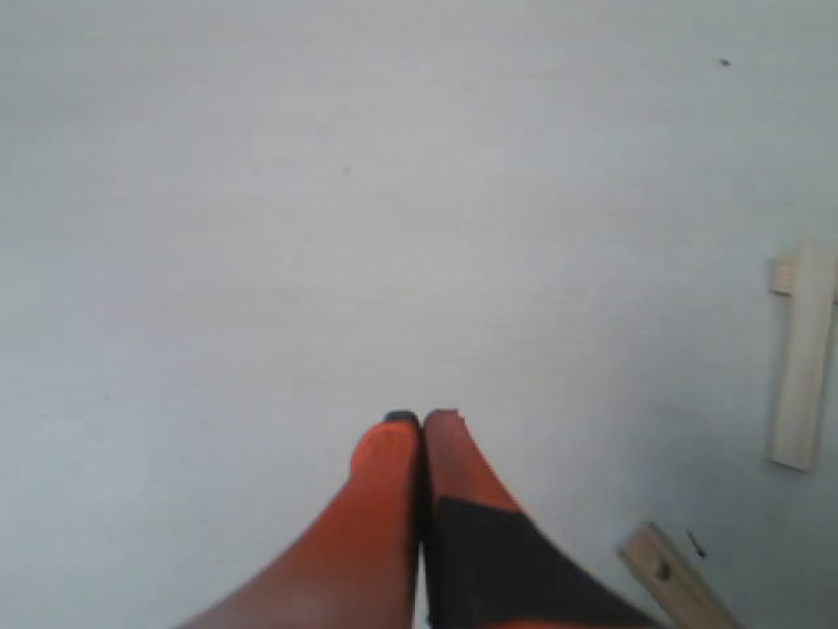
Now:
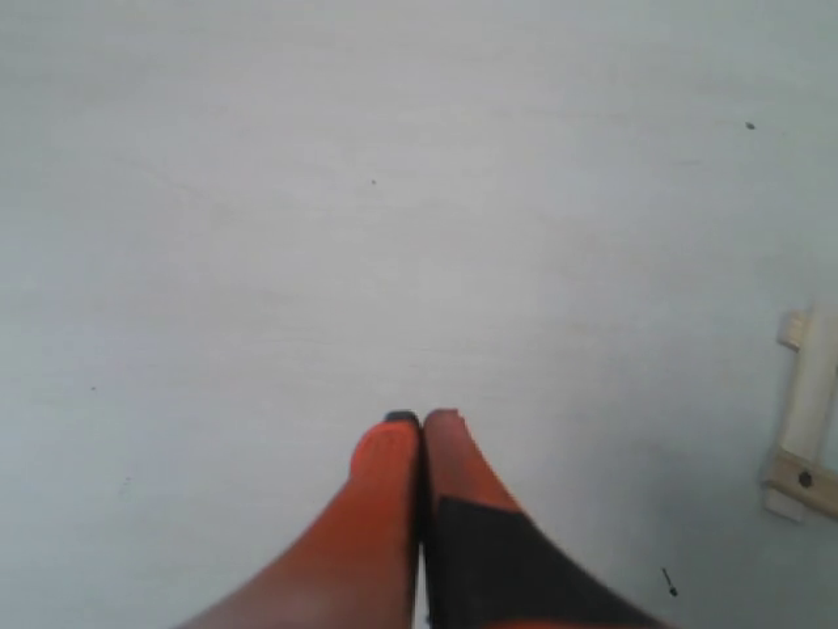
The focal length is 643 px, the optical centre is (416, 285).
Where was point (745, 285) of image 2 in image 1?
[730, 237]
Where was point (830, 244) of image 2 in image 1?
[816, 185]
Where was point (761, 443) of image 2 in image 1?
[760, 396]
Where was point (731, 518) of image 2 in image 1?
[735, 474]
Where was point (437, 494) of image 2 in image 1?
on the gripper
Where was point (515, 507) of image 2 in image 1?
on the gripper
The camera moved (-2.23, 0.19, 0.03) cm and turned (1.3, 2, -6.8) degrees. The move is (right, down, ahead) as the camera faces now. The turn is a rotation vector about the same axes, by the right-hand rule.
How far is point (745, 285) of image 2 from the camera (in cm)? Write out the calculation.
In image 1: (730, 237)
Lens distortion: small
With the camera's turn undone = (730, 237) rotated by (-1.3, -2, 6.8) degrees = (705, 288)
Disparity in x = 705 − 745 = -40 px
Pixels from centre = 705 − 416 = 289 px
Depth = (focal length × move right − pixels from centre × move ahead) / disparity = (643 × (-2.23) − 289 × 0.03) / (-40) = (-1433.89 − 8.67) / (-40) = -1442.56 / (-40) = 36.1 cm
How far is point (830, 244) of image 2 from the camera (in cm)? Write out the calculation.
In image 1: (816, 185)
Lens distortion: small
With the camera's turn undone = (816, 185) rotated by (-1.3, -2, 6.8) degrees = (793, 247)
Disparity in x = 793 − 830 = -37 px
Pixels from centre = 793 − 416 = 377 px
Depth = (focal length × move right − pixels from centre × move ahead) / disparity = (643 × (-2.23) − 377 × 0.03) / (-37) = (-1433.89 − 11.31) / (-37) = -1445.2 / (-37) = 39.1 cm
